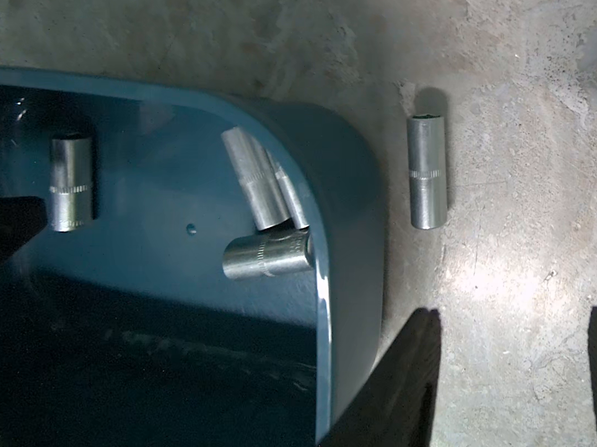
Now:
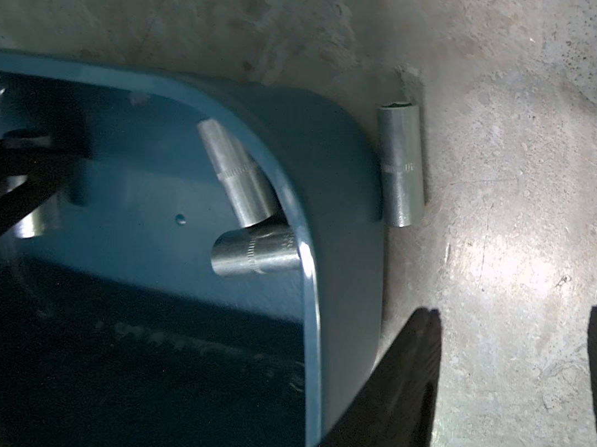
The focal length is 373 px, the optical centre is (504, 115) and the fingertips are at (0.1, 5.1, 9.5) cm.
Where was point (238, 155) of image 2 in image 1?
[258, 162]
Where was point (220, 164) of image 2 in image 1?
[241, 170]
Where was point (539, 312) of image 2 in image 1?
[528, 306]
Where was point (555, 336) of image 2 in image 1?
[544, 329]
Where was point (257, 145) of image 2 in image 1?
[281, 152]
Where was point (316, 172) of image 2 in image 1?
[329, 178]
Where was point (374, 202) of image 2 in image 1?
[377, 205]
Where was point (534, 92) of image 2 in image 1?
[519, 102]
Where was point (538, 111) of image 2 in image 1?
[523, 119]
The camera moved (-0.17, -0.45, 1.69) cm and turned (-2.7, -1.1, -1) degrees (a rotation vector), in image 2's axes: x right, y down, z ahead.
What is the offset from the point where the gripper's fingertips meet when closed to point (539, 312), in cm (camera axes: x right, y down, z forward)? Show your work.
Same point in image 1: (528, 306)
Lens distortion: small
Without the rotation = (528, 306) rotated by (2.7, 1.1, 1) degrees = (531, 285)
Parallax in y = 285 − 312 = -27 px
Pixels from centre = 285 − 115 = 170 px
Depth = (focal length × move down − pixels from centre × move ahead) ÷ parallax = (373 × (-0.45) − 170 × 1.69) ÷ (-27) = (-167.85 − 287.3) ÷ (-27) = -455.15 ÷ (-27) = 16.9 cm
Right of the camera ≈ 1.6 cm
Down from the camera ≈ 8.3 cm
From the fingertips = (right, down, depth) − fingertips = (1.6, 8.3, 16.9) − (0.1, 5.1, 9.5) = (1.5, 3.2, 7.4) cm
Between the fingers? no
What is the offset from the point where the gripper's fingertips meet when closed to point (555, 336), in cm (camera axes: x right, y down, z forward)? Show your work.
Same point in image 1: (544, 329)
Lens distortion: small
Without the rotation = (544, 329) rotated by (2.7, 1.1, 1) degrees = (547, 307)
Parallax in y = 307 − 336 = -29 px
Pixels from centre = 307 − 115 = 192 px
Depth = (focal length × move down − pixels from centre × move ahead) ÷ parallax = (373 × (-0.45) − 192 × 1.69) ÷ (-29) = (-167.85 − 324.48) ÷ (-29) = -492.33 ÷ (-29) = 17.0 cm
Right of the camera ≈ 2.3 cm
Down from the camera ≈ 9.4 cm
From the fingertips = (right, down, depth) − fingertips = (2.3, 9.4, 17.0) − (0.1, 5.1, 9.5) = (2.2, 4.3, 7.5) cm
Between the fingers? no
